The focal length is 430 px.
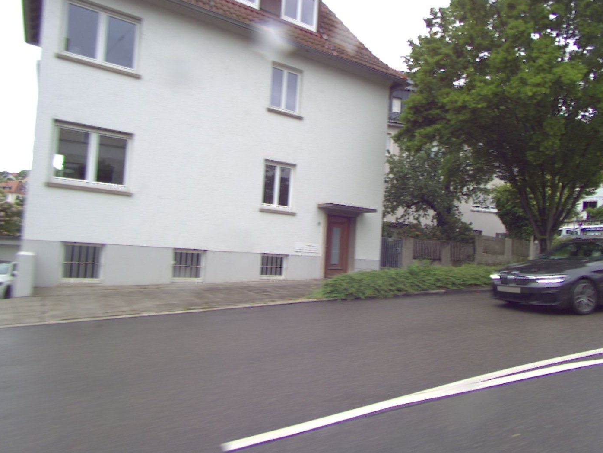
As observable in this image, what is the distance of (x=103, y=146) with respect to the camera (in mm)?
14906

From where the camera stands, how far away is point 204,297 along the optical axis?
936 cm

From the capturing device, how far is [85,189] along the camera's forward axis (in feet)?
34.9

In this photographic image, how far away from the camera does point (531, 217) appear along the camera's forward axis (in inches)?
602

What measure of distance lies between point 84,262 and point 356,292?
6.91 metres

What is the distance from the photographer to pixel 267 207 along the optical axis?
13235 mm

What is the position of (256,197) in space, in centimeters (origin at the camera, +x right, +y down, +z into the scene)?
(-138, -87, 1312)

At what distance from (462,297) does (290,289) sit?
14.1ft

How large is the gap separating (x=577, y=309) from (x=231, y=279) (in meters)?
8.61

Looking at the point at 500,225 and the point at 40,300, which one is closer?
the point at 40,300

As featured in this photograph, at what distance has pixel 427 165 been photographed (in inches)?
911

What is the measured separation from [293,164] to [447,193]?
9736mm

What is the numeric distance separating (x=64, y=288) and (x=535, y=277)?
34.0ft

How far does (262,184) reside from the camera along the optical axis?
52.1ft

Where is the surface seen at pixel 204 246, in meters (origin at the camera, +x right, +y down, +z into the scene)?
(-2.79, 0.56, 12.33)

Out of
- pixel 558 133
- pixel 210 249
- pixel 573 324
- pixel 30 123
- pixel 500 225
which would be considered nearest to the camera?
pixel 573 324

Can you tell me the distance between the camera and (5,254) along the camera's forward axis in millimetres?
17052

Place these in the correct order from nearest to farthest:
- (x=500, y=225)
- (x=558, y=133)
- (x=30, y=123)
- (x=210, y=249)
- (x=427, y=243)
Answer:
(x=30, y=123) → (x=210, y=249) → (x=558, y=133) → (x=427, y=243) → (x=500, y=225)

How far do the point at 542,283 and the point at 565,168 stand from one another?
369 inches

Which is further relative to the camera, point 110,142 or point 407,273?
point 110,142

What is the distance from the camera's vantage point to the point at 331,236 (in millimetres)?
14974

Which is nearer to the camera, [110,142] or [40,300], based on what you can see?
[40,300]

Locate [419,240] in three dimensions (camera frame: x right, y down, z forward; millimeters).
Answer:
(4856, 551, 17425)
